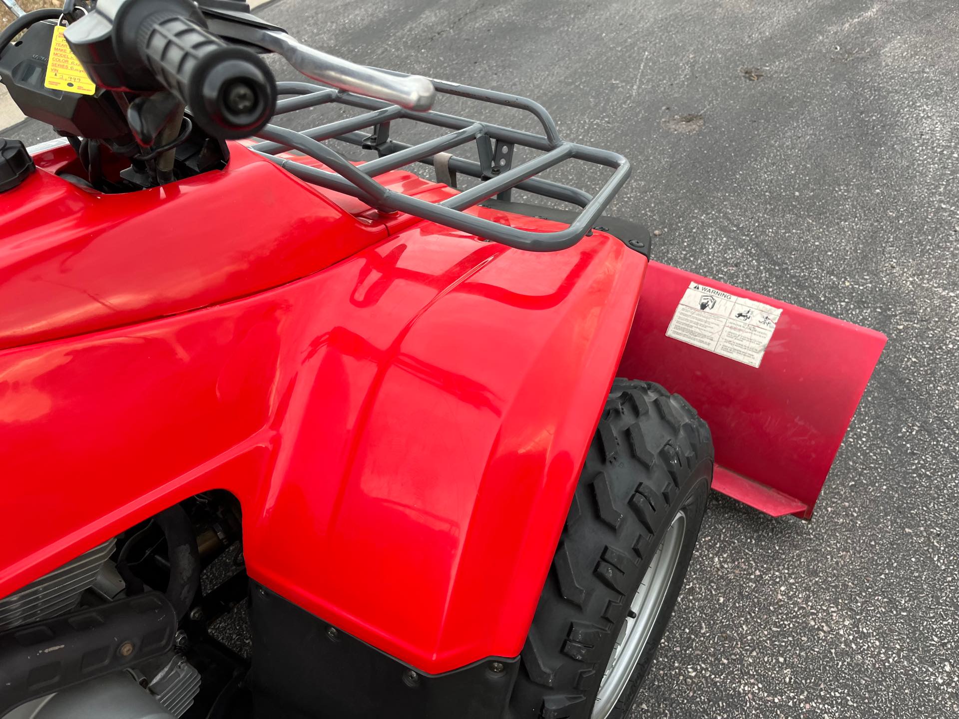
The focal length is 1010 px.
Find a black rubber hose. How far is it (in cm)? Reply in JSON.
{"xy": [180, 558], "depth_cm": 79.3}
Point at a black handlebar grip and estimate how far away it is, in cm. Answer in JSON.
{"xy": [208, 76], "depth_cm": 55.3}
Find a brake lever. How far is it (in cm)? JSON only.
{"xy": [334, 66], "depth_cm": 61.4}
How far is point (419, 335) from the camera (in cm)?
77.3
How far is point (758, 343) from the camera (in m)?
1.14
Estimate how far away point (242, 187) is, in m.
0.75
